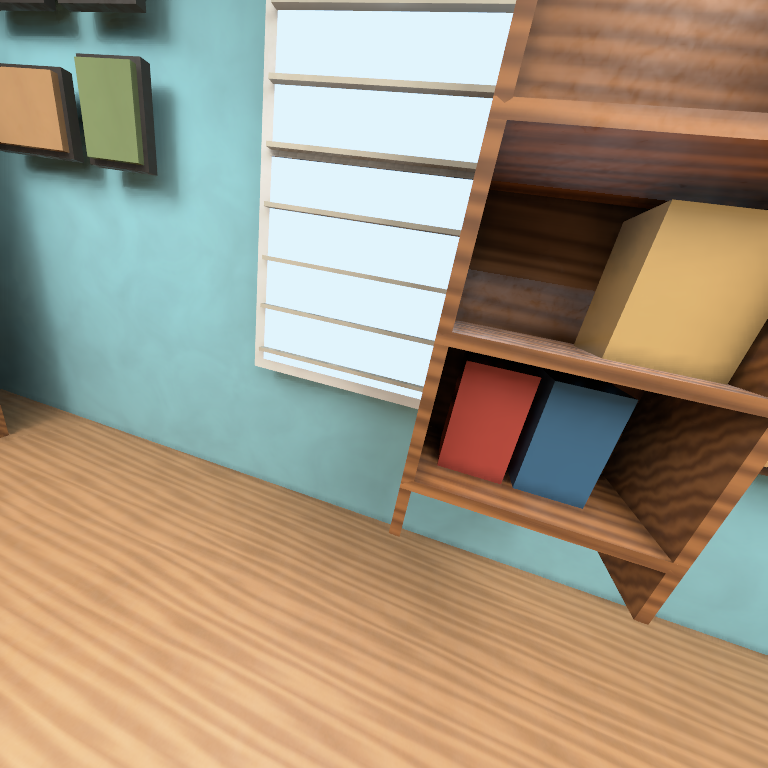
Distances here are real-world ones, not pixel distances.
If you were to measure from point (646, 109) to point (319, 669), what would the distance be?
1662 millimetres

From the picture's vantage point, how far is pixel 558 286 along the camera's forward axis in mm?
799

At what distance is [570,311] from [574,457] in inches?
15.82

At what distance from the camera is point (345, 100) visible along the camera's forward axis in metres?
1.06

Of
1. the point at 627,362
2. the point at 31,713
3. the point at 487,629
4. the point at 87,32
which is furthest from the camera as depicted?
the point at 87,32

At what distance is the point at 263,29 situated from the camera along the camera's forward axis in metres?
1.16

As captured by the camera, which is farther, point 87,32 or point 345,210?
point 87,32

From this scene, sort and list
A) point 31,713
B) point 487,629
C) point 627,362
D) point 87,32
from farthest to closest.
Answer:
point 87,32, point 487,629, point 31,713, point 627,362

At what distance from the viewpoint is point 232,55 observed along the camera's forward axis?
1215 mm

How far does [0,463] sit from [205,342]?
4.289ft

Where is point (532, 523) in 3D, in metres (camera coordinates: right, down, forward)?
(0.339, 0.319, 0.660)

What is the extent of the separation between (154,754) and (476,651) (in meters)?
1.07

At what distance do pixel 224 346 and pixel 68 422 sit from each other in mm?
1473

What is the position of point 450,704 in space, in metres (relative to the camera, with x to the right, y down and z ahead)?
(0.231, 1.112, 1.003)

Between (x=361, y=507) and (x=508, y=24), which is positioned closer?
(x=508, y=24)

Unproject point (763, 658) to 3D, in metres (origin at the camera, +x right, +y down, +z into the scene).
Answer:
(1.773, 1.282, 1.350)

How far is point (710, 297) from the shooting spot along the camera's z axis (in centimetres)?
54.7

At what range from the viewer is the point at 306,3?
98.4 centimetres

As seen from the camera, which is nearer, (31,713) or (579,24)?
(579,24)

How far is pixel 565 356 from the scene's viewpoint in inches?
21.52

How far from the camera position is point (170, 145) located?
1.39 metres

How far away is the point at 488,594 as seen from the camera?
1404 mm

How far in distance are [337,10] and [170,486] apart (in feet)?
7.44
